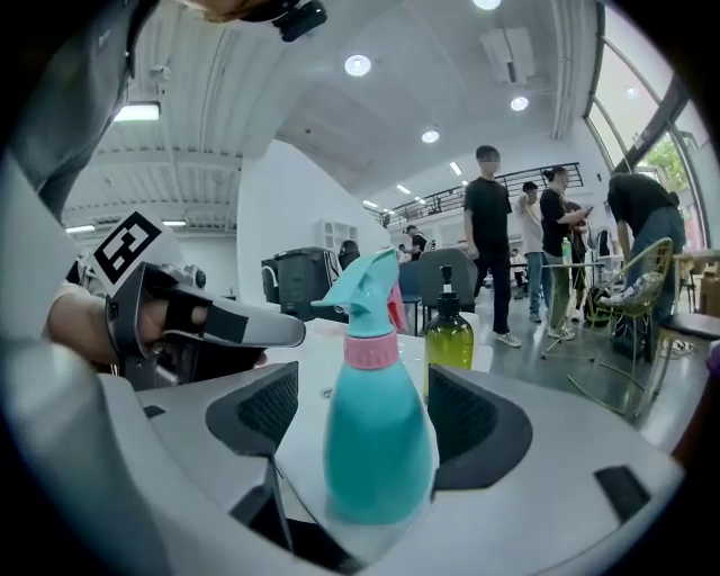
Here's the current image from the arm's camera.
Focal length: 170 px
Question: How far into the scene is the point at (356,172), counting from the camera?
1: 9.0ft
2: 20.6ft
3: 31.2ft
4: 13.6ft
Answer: 2: 20.6ft

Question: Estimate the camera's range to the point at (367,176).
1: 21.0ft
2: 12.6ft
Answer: 1: 21.0ft

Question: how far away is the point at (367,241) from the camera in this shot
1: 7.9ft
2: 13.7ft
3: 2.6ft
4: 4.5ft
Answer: 2: 13.7ft

